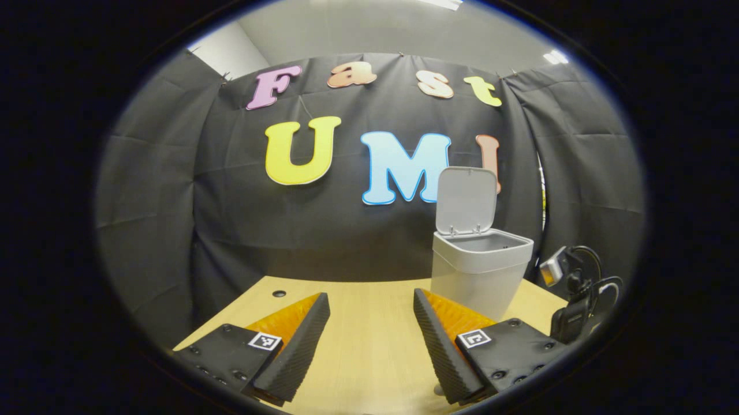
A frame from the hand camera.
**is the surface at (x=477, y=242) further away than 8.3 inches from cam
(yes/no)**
Yes.

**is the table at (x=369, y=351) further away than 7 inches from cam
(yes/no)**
Yes.

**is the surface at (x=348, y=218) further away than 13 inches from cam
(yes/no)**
Yes.

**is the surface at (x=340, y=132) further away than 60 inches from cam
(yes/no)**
No.

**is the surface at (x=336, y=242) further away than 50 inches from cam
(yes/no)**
No.

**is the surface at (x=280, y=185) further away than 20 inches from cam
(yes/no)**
Yes.

